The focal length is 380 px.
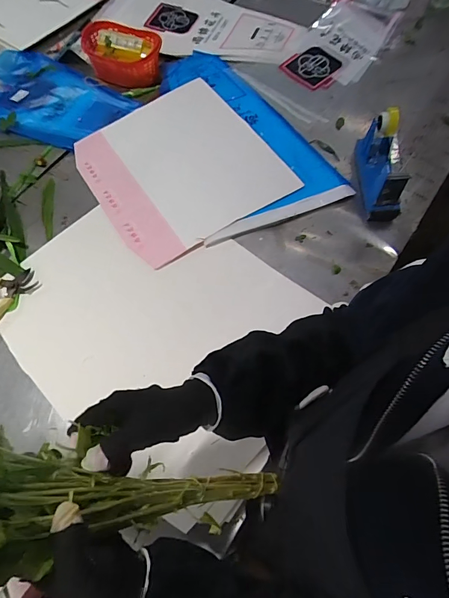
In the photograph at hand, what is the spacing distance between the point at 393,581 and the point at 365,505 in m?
0.043

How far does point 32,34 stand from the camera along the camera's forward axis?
135.5cm

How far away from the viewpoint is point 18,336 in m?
0.731

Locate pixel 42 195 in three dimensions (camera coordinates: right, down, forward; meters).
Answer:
(-0.423, -0.240, 0.880)

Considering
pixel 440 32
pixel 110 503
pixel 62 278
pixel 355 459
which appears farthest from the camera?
pixel 440 32

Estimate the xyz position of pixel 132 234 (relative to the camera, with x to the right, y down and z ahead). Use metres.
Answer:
(-0.197, -0.138, 0.813)

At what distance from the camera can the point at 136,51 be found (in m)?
1.040

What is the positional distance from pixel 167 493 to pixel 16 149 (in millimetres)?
957

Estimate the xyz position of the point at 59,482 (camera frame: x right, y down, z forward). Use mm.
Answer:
(-129, 144, 296)

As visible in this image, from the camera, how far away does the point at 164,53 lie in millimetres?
1136

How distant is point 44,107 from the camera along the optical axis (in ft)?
3.374

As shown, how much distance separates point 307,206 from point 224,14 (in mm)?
819

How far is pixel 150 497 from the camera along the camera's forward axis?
349 mm

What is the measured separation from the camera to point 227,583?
0.319 metres

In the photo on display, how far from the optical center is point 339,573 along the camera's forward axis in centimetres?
27.4

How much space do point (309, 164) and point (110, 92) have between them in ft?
1.938

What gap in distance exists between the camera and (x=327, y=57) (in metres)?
1.086

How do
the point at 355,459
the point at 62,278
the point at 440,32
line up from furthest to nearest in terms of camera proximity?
the point at 440,32 → the point at 62,278 → the point at 355,459

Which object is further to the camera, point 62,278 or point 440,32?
point 440,32

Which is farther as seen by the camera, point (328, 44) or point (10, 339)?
point (328, 44)

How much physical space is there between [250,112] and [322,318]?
0.711 meters

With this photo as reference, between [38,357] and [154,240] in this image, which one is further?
[154,240]

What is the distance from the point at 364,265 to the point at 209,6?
1.047 m
